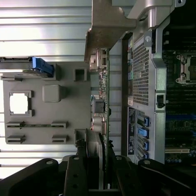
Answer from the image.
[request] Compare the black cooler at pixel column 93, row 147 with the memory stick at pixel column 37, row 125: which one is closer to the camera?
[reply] The black cooler.
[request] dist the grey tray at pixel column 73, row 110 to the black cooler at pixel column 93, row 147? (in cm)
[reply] 28.0 centimeters.
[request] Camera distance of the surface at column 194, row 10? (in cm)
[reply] 30.6 centimeters.
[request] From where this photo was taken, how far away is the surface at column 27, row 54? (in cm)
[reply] 39.2 centimeters.
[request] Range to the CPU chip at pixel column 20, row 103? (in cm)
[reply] 37.4 centimeters.
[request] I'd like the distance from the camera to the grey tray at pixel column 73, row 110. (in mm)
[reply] 401 millimeters.
